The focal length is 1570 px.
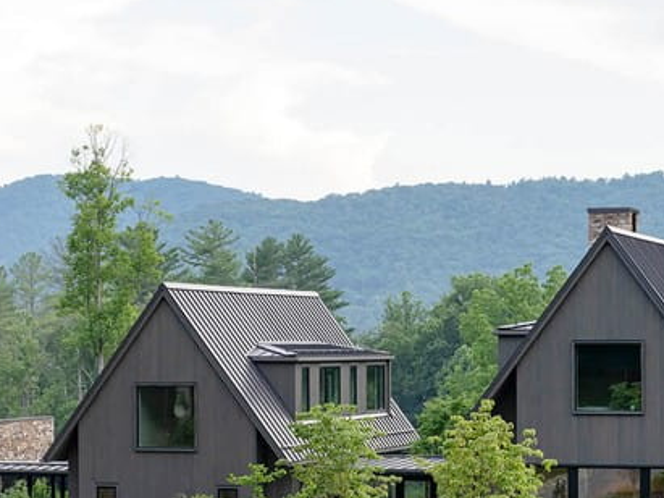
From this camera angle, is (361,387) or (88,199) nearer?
(361,387)

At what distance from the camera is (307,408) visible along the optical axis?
33417 mm

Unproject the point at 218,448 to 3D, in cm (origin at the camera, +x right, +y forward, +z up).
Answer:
(-231, 3219, -409)

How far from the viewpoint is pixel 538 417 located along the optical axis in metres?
30.0

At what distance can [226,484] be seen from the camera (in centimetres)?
3175

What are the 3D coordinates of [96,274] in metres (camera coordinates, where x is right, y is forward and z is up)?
(-7.30, 48.90, -0.78)

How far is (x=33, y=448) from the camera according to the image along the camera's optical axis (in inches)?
1667

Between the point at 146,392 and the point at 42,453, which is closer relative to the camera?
the point at 146,392

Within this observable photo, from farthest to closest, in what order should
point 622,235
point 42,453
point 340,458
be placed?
point 42,453 > point 622,235 > point 340,458

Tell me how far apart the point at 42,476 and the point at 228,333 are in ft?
21.1

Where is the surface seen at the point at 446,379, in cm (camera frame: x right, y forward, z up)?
(529, 7221, -599)

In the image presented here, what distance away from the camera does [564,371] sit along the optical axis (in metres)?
30.0

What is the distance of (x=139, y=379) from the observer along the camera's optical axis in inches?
1297

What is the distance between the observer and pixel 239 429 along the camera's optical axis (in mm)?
31973

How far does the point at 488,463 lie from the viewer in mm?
23335

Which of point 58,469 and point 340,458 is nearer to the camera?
point 340,458

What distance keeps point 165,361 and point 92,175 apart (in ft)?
53.2

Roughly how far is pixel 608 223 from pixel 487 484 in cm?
1158

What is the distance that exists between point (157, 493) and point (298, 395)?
3.55m

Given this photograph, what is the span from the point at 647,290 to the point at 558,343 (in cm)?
203

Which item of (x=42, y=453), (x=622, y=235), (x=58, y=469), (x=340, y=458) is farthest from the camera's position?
(x=42, y=453)

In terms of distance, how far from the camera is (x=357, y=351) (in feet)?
120

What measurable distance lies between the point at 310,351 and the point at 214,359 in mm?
2995
